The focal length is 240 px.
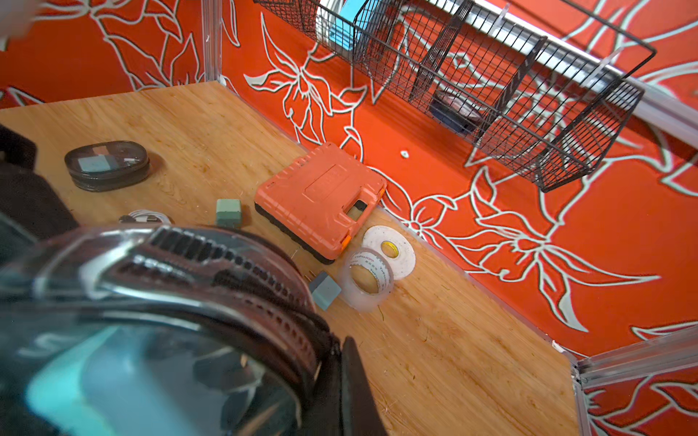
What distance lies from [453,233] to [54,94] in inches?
36.58

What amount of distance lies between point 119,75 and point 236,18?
0.314 m

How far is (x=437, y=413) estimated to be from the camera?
364mm

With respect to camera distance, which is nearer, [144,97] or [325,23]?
[325,23]

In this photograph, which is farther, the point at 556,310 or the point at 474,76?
the point at 556,310

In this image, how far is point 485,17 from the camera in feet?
1.200

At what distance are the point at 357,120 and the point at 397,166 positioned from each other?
5.64 inches

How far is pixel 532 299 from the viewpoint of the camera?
0.580m

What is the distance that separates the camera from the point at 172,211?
1.378ft

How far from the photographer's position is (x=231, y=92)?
2.378ft

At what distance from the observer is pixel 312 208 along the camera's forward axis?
463 mm

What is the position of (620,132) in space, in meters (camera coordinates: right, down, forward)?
(0.433, -0.116, 0.377)

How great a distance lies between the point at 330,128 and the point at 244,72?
31.3cm

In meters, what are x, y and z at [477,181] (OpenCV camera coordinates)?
(0.292, -0.062, 0.522)

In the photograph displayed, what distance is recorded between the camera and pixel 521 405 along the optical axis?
420 mm

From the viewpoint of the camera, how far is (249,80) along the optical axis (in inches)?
28.00

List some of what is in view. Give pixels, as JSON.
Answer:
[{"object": "coiled white cable", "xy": [145, 218]}]
